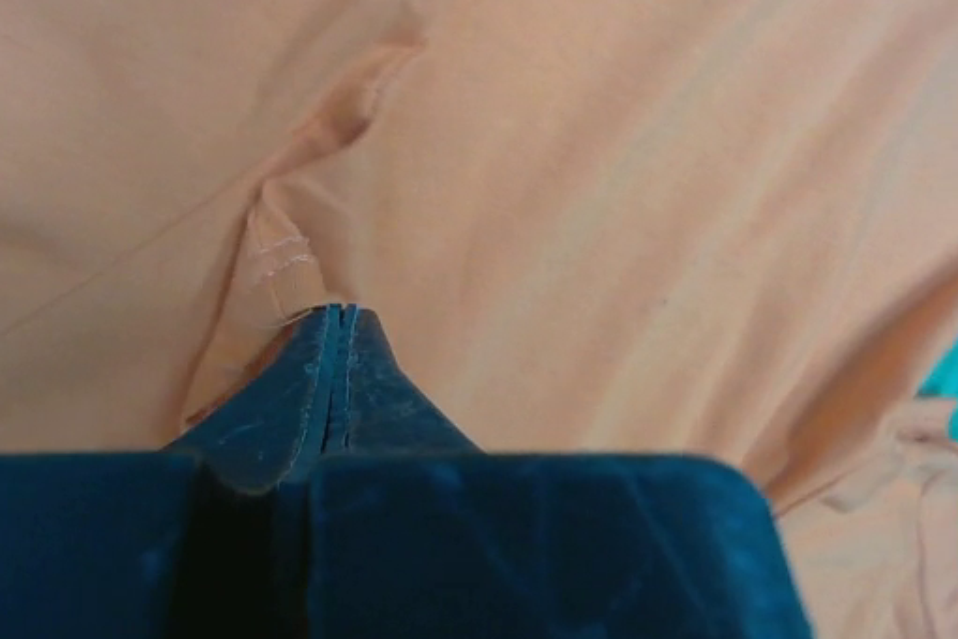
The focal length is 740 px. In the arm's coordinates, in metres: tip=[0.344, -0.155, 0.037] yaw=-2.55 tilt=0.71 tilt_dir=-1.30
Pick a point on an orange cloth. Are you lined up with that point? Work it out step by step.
Orange cloth: pixel (284, 259)
Spot straight below the gripper: (325, 293)
Gap right in the picture ≈ -0.009 m
Gap up in the picture ≈ 0.008 m
Picture right, in the arm's axes = (cos(yaw), sin(yaw)) = (cos(-2.55), sin(-2.55)) = (-0.830, -0.558)
Picture up, in the arm's axes = (-sin(yaw), cos(yaw)) = (0.558, -0.830)
Move = gap right × picture right + gap up × picture up = -0.009 × (-0.830, -0.558) + 0.008 × (0.558, -0.830) = (0.012, -0.002) m
New position = tip + move = (0.344, -0.155) + (0.012, -0.002) = (0.356, -0.157) m
Length of the move = √(0.012² + (-0.002)²) = 0.012 m
Lined up (within 0.02 m)? 0.012 < 0.02, so yes
